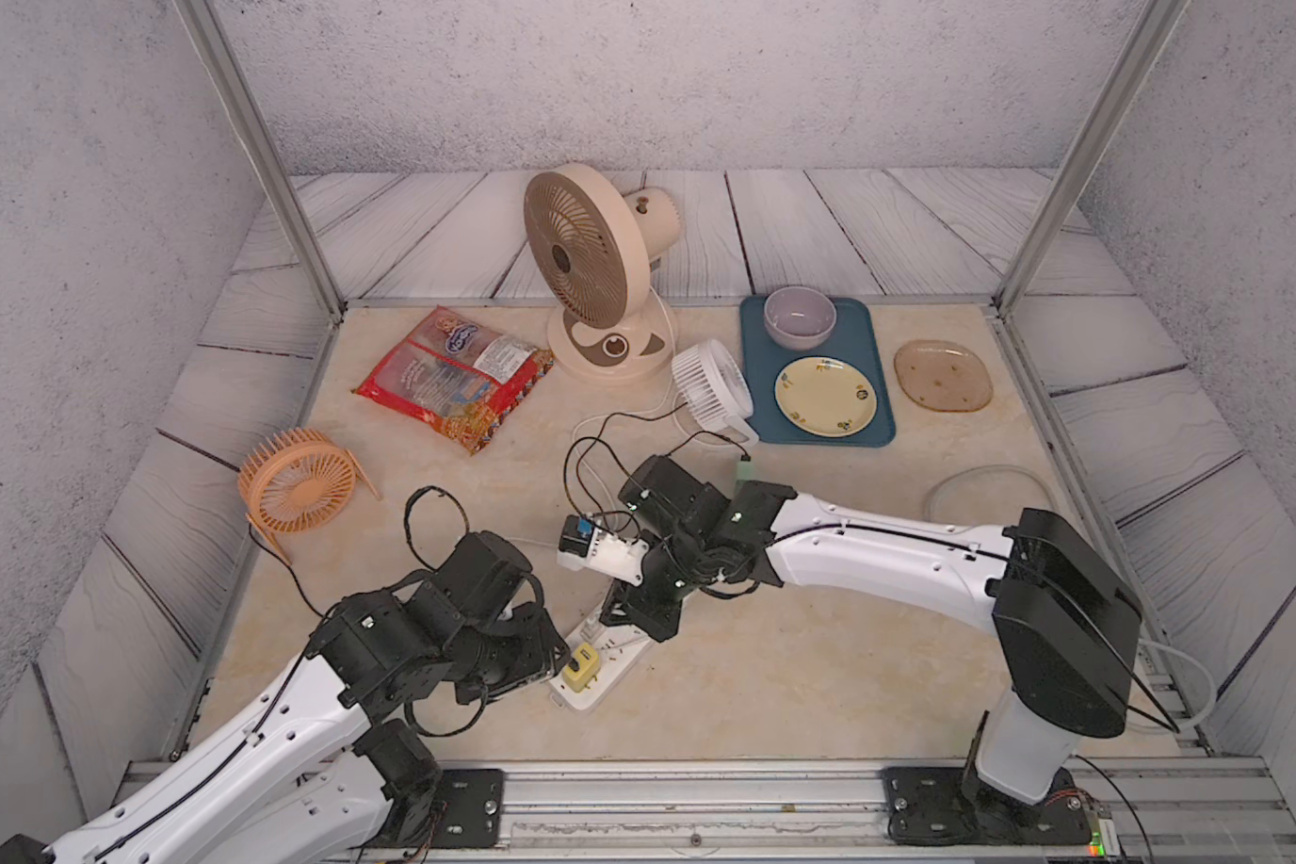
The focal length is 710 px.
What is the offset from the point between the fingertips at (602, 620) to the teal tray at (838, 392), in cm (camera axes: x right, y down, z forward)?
35.1, -23.4, 31.2
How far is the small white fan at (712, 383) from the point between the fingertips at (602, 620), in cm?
34.4
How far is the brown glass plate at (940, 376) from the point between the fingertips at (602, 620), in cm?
67.8
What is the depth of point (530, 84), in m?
0.98
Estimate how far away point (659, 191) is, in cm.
106.9
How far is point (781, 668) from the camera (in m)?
0.84
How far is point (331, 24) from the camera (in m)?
0.91
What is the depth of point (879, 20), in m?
0.91
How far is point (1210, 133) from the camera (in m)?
0.83
